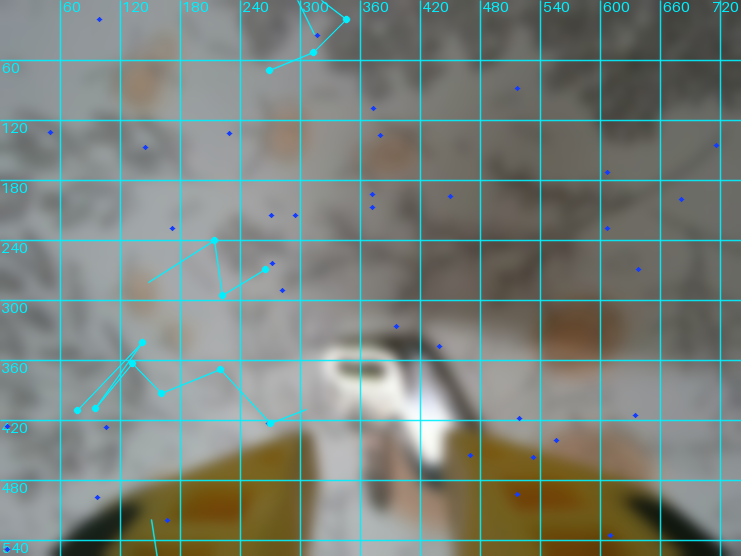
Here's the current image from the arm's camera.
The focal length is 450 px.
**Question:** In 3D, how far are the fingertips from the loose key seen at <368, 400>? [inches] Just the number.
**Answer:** 1.5

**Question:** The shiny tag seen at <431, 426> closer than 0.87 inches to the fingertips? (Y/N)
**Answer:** N

